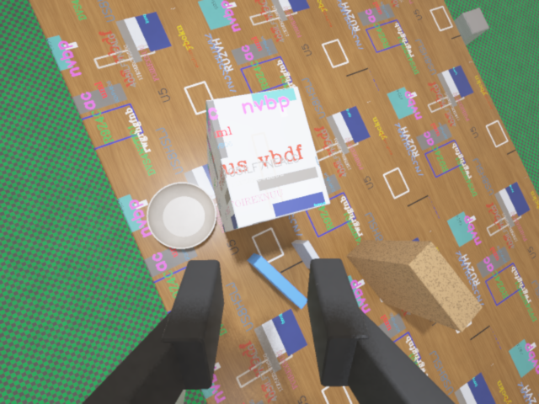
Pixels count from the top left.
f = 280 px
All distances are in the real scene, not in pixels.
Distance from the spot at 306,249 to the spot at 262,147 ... 0.224 meters
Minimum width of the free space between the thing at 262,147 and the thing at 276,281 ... 0.046 meters
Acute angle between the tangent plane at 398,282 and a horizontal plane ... 90°
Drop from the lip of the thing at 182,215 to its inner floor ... 0.030 meters
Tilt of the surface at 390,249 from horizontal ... 90°
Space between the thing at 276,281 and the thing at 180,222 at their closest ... 0.074 meters
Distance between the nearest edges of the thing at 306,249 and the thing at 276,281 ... 0.043 meters
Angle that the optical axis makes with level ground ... 76°
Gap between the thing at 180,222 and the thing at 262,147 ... 0.005 meters
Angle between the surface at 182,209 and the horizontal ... 0°
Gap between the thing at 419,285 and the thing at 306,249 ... 0.066 meters
